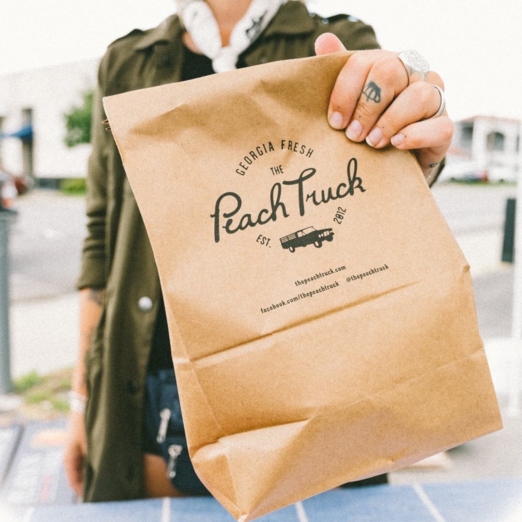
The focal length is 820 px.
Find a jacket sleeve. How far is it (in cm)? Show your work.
Pixel: (95, 194)
Endpoints: (91, 286), (103, 57)
Apparent size = √((103 − 91)² + (286 − 57)²) = 229 px
Actual size ≈ 36.0 cm
Distance = focal length × actual size / apparent size = 820 × 36.0 / 229 = 128.9 cm
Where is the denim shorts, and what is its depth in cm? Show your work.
Pixel: (168, 431)
Endpoints: (152, 374), (186, 494)
Apparent size = √((186 − 152)² + (494 − 374)²) = 125 px
Actual size ≈ 18.2 cm
Distance = focal length × actual size / apparent size = 820 × 18.2 / 125 = 119.4 cm
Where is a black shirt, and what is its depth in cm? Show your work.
Pixel: (161, 325)
Endpoints: (156, 369), (195, 53)
Apparent size = √((195 − 156)² + (369 − 53)²) = 318 px
Actual size ≈ 47.4 cm
Distance = focal length × actual size / apparent size = 820 × 47.4 / 318 = 122.2 cm
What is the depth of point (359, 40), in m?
1.121
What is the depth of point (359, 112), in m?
0.904
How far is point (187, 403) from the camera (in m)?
0.869
